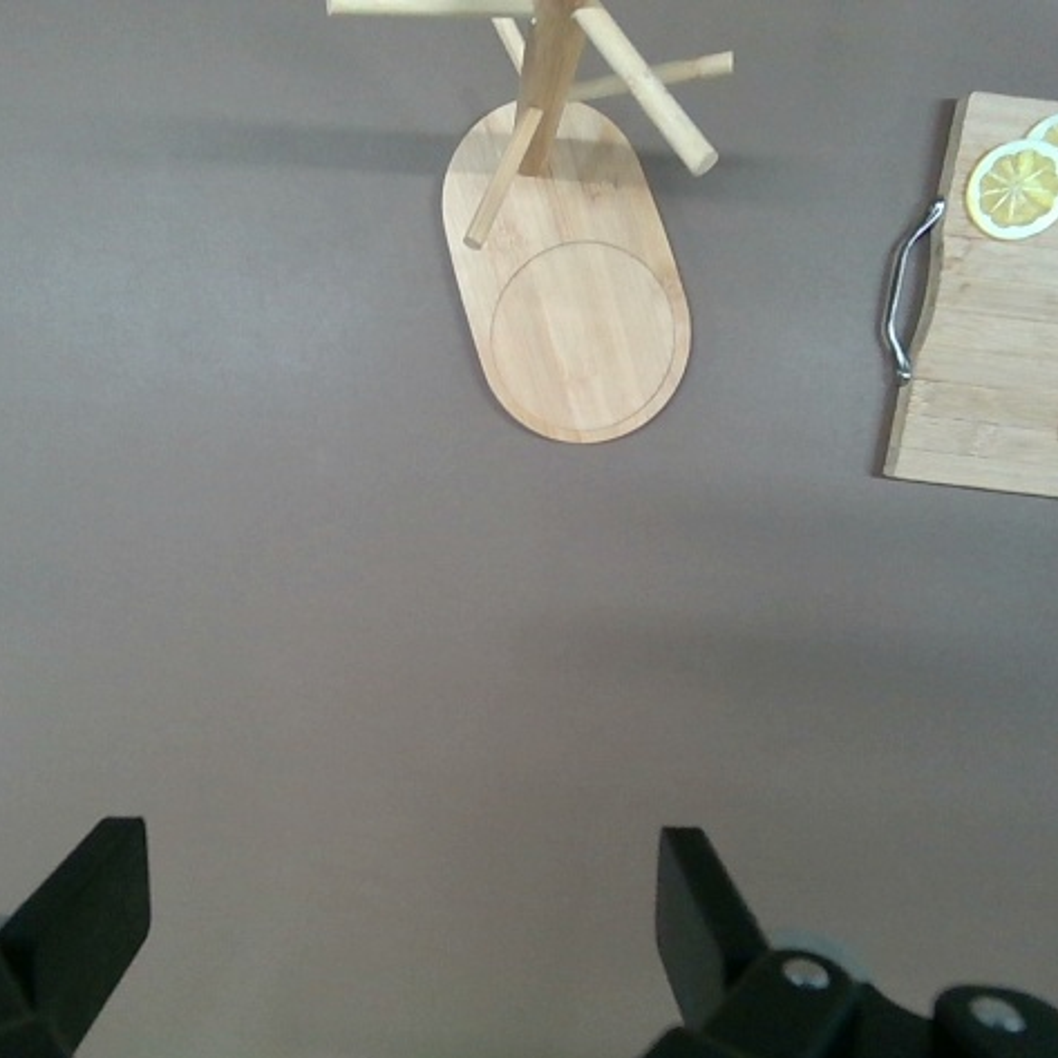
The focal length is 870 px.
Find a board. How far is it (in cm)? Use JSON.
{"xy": [573, 296], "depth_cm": 55.6}
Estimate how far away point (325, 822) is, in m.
0.630
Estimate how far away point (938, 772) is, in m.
0.617
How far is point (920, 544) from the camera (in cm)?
58.9
